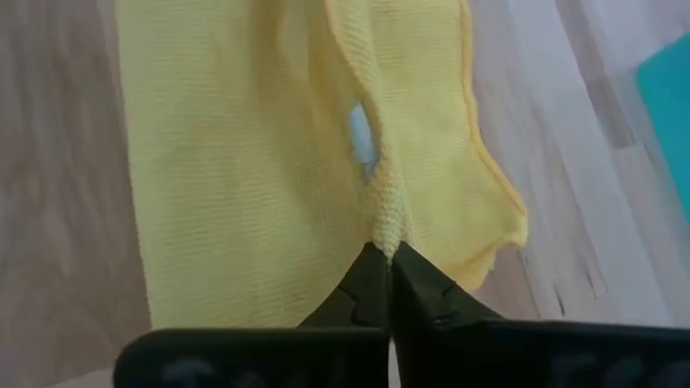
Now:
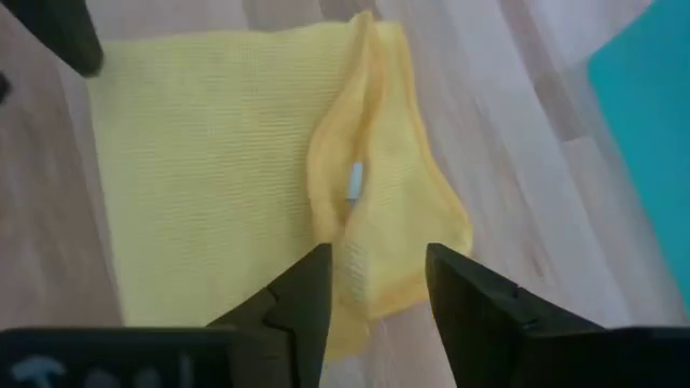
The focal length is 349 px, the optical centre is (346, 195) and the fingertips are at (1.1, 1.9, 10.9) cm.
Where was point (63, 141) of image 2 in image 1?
[100, 93]
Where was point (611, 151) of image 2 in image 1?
[661, 163]
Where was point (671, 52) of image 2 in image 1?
out of view
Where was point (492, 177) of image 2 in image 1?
[546, 179]
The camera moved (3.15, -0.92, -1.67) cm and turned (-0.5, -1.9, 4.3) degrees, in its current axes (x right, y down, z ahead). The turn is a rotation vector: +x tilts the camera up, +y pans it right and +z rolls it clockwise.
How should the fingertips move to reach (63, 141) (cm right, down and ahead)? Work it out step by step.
Match in image 1: (100, 93)
Lens distortion: small
Corrected for the turn = (100, 93) rotated by (0.5, 1.9, -4.3) degrees = (110, 110)
Disparity in x = 110 - 63 = 47 px
Pixels from centre = 110 - 346 = -236 px
Depth = (focal length * move right - pixels from centre * move ahead) / disparity = (349 * 3.15 - (-236) * (-1.67)) / 47 = (1099.35 - 394.12) / 47 = 705.23 / 47 = 15.0 cm
Right of the camera: about -12.3 cm
Down from the camera: about -2.4 cm
Offset = (right, down, depth) - fingertips = (-12.3, -2.4, 15.0) - (1.1, 1.9, 10.9) = (-13.4, -4.3, 4.1) cm
Would closing now pinch that exact spot? no
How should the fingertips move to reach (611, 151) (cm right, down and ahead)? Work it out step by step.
Match in image 1: (661, 163)
Lens distortion: small
Corrected for the turn = (661, 163) rotated by (0.5, 1.9, -4.3) degrees = (679, 134)
Disparity in x = 679 - 611 = 68 px
Pixels from centre = 679 - 346 = 333 px
Depth = (focal length * move right - pixels from centre * move ahead) / disparity = (349 * 3.15 - 333 * (-1.67)) / 68 = (1099.35 - (-556.11)) / 68 = 1655.46 / 68 = 24.3 cm
Right of the camera: about 18.7 cm
Down from the camera: about -3.1 cm
Offset = (right, down, depth) - fingertips = (18.7, -3.1, 24.3) - (1.1, 1.9, 10.9) = (17.6, -5.0, 13.4) cm
Would closing now pinch that exact spot? no
